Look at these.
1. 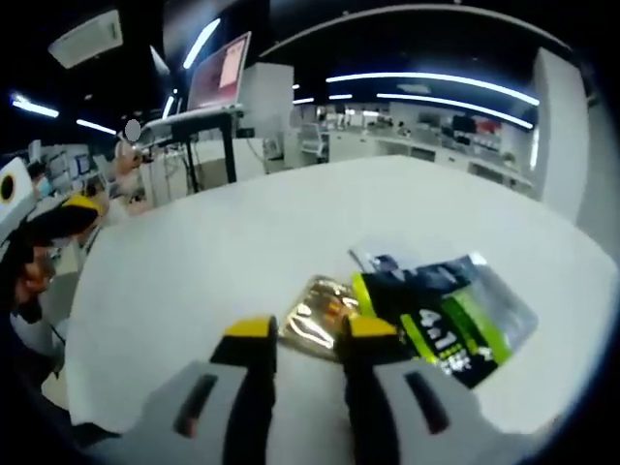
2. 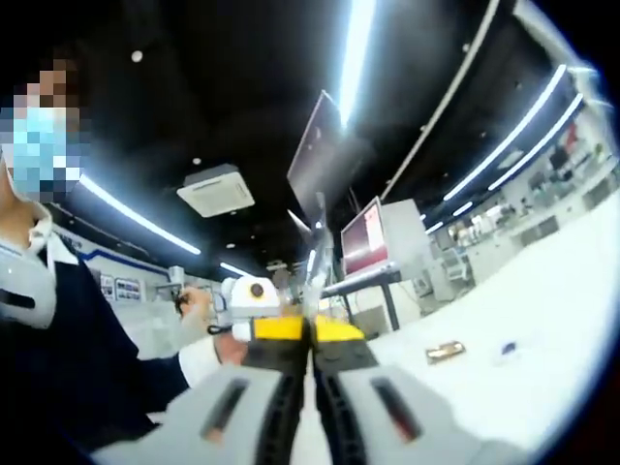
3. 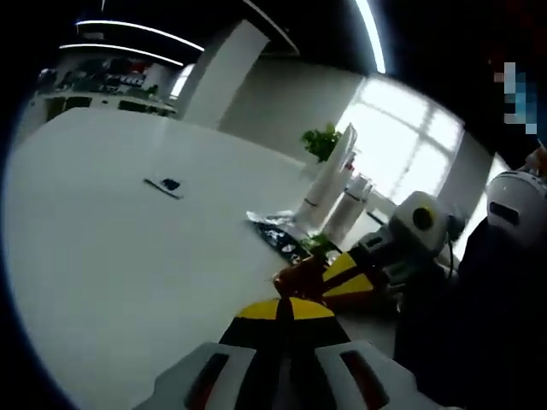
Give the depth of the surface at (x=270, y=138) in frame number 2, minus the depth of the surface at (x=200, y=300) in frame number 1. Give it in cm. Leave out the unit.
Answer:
202.8
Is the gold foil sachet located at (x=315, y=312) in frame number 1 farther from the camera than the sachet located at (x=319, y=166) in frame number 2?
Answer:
No
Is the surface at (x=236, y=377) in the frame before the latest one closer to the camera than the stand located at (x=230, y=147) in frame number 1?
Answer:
Yes
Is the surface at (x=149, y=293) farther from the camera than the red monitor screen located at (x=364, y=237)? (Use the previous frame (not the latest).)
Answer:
Yes
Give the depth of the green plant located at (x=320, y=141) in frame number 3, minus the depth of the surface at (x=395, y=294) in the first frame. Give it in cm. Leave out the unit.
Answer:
87.9
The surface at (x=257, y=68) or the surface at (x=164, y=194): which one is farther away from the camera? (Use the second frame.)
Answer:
surface at (x=164, y=194)
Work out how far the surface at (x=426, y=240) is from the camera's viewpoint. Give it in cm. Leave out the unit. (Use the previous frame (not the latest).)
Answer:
431.9
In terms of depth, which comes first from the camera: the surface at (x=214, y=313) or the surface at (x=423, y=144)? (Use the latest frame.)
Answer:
surface at (x=214, y=313)
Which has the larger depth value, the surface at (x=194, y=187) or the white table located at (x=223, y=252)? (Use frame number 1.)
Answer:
surface at (x=194, y=187)
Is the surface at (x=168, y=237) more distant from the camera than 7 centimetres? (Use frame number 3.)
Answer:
Yes
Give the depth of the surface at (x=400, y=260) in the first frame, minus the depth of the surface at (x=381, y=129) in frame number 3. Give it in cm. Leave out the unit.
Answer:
-189.9
